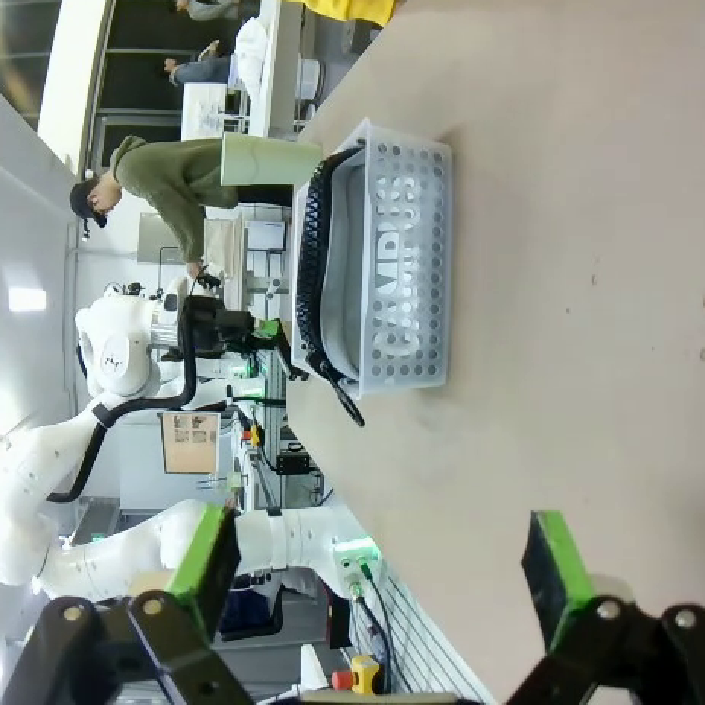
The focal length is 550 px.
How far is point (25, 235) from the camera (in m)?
3.547
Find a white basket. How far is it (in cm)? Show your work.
Position in the image: (389, 262)
Endpoints: (384, 390), (388, 130)
Apparent size = √((388 − 384)² + (390 − 130)²) = 260 px
Real size ≈ 20.1 cm
Depth = focal length × real size / apparent size = 550 × 20.1 / 260 = 42.5 cm
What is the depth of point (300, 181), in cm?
88.8
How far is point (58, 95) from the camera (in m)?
4.105
